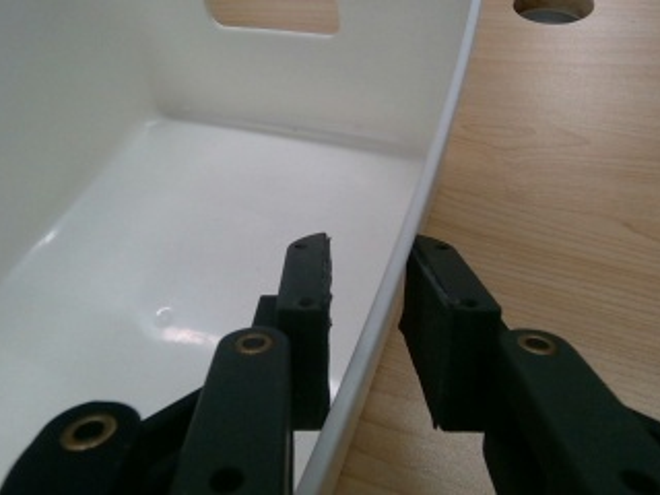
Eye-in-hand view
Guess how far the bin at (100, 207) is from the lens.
23.9 cm
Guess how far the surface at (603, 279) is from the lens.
17.8 cm
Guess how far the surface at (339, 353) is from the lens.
17.5 cm
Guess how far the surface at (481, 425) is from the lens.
8.0 cm
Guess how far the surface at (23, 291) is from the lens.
21.3 cm
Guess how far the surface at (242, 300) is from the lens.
19.6 cm
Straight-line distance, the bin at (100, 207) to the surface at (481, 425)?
22.6 cm
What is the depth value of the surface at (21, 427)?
17.4 cm
